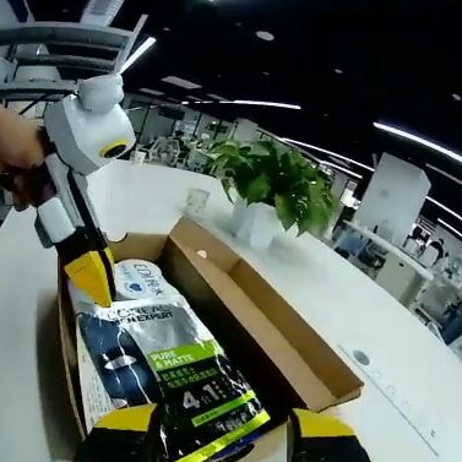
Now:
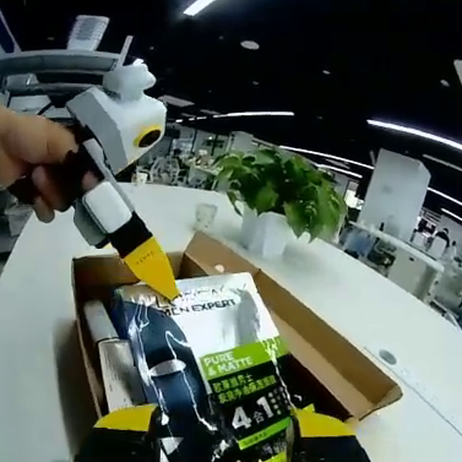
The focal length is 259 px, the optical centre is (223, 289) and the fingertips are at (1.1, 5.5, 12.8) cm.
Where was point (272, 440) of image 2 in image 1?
[223, 418]
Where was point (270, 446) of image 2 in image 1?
[222, 424]
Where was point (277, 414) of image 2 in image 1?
[223, 397]
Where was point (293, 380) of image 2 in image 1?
[253, 371]
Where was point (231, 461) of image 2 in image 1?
[186, 436]
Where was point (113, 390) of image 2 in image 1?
[85, 361]
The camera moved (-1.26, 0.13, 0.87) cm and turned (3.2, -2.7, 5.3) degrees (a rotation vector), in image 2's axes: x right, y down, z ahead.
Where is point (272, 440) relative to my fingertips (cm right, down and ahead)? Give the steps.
Match in image 1: (223, 418)
Lens distortion: too large to triangulate
Depth by eye ~ 15.0 cm
Right of the camera ~ 3.3 cm
Down from the camera ~ 10.1 cm
From the fingertips = (right, down, depth) - fingertips = (3.3, 10.1, 15.0) - (1.1, 5.5, 12.8) = (2.2, 4.6, 2.2) cm
If I closed now, would that point be between the fingertips? no
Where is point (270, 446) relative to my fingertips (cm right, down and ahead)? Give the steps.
Match in image 1: (222, 424)
Lens distortion: too large to triangulate
Depth by eye ~ 14.7 cm
Right of the camera ~ 3.1 cm
Down from the camera ~ 10.4 cm
From the fingertips = (right, down, depth) - fingertips = (3.1, 10.4, 14.7) - (1.1, 5.5, 12.8) = (2.0, 4.9, 1.9) cm
If I closed now, would that point be between the fingertips? no
